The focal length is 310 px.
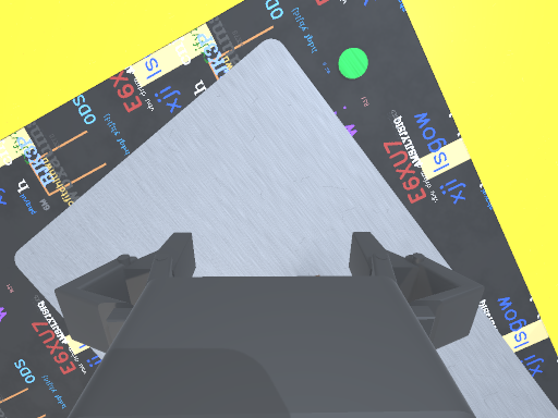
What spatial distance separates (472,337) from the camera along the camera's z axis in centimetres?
28.3

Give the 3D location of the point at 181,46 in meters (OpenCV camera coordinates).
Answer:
(-0.082, -0.137, 0.257)

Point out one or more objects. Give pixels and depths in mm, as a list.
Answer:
- coin [352,63]: 254 mm

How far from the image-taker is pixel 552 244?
3.361 ft

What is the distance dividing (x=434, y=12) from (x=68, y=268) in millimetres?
1150

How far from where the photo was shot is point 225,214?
273mm

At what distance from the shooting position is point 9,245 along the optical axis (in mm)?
282

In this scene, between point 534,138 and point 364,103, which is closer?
point 364,103

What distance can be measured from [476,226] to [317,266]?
0.145m

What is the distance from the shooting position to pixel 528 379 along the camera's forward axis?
287 millimetres

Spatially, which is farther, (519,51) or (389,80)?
(519,51)

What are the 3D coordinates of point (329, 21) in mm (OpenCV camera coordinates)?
(42, -155, 252)

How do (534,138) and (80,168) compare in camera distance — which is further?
(534,138)

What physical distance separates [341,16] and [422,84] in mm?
87

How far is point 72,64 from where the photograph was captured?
0.985 m

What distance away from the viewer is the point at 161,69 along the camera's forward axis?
259 mm

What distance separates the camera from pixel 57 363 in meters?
0.296

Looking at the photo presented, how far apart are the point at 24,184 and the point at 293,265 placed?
0.253 meters
